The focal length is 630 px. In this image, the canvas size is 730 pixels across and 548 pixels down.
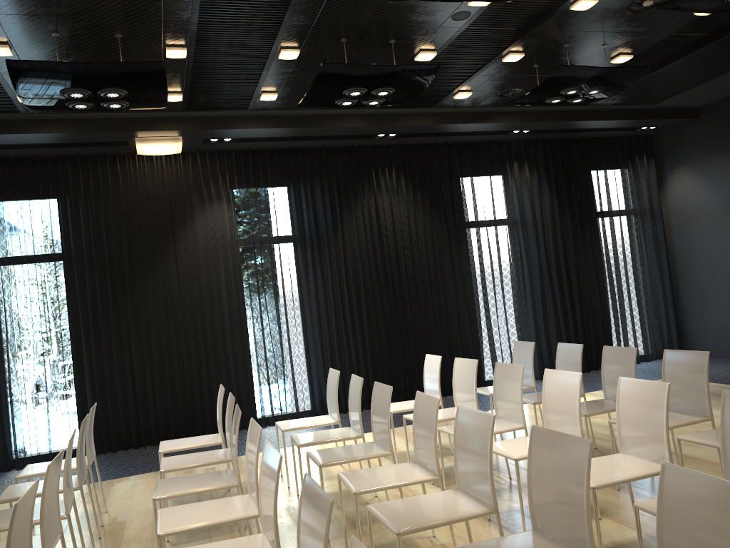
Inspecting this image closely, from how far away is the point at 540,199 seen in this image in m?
9.12

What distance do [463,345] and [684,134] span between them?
186 inches

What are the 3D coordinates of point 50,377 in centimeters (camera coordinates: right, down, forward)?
(-351, 115, 705)

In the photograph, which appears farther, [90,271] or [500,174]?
[500,174]

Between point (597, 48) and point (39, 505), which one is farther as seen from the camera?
point (597, 48)

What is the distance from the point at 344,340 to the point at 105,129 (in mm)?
3721

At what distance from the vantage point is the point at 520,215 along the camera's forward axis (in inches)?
355

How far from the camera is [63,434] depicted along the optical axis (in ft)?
23.0

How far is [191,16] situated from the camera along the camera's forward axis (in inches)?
184

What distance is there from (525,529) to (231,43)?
427cm

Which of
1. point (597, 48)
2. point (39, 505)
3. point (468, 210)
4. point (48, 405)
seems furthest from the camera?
point (468, 210)

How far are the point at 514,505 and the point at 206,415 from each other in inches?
174

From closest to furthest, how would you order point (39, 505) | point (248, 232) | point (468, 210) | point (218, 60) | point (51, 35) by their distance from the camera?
1. point (39, 505)
2. point (51, 35)
3. point (218, 60)
4. point (248, 232)
5. point (468, 210)

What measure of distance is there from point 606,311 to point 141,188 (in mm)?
6675

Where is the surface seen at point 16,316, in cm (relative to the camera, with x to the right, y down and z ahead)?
(-391, 48, 709)

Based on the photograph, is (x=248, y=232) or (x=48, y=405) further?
(x=248, y=232)

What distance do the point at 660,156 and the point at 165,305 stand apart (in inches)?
307

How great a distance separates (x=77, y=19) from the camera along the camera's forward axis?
4.54m

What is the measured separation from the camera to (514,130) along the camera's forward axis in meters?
8.73

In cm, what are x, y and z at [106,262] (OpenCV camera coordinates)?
(-298, -13, 730)

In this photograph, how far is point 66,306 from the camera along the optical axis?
724 cm

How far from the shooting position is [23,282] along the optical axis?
7.15 m

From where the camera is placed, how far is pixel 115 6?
4409mm
